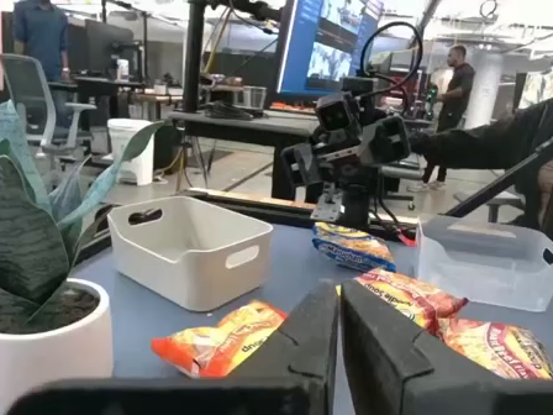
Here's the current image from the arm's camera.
If I pad the canvas so the plant pot @ 17,362 ends up centred, which side needs the extra padding, right or left?
=> left
For the orange Maruchan packet @ 417,298 to stay on its side of the gripper but get farther away, must it move left or right in the camera's view?
=> right
